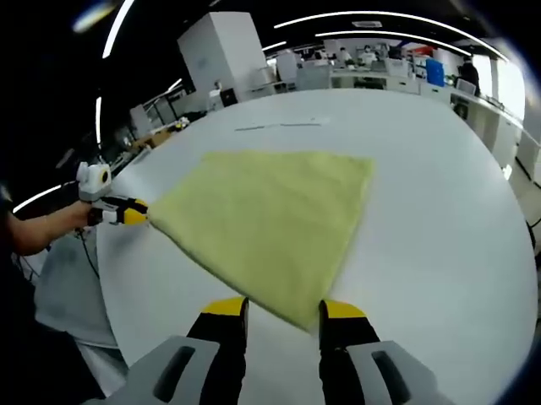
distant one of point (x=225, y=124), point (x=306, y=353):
Point (x=225, y=124)
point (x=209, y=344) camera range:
5.6 cm
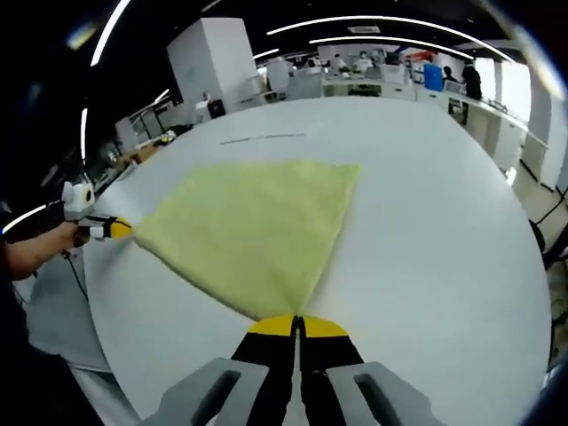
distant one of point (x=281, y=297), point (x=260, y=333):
Point (x=281, y=297)
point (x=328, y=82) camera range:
176.8 cm
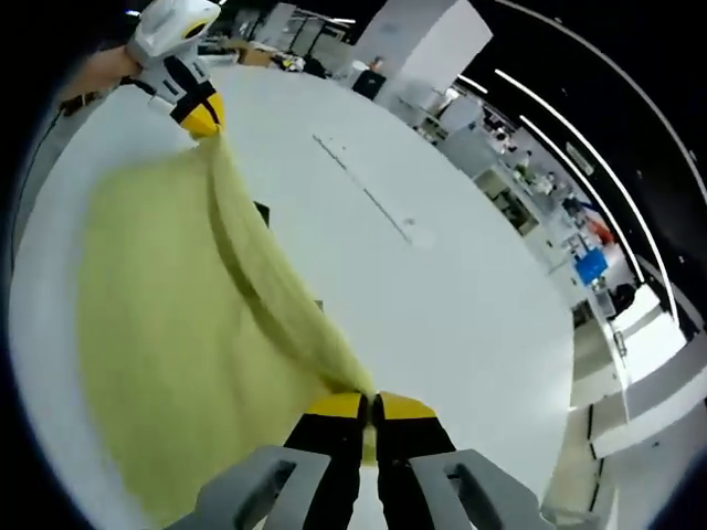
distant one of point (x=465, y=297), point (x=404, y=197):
Point (x=404, y=197)
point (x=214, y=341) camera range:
11.9 cm
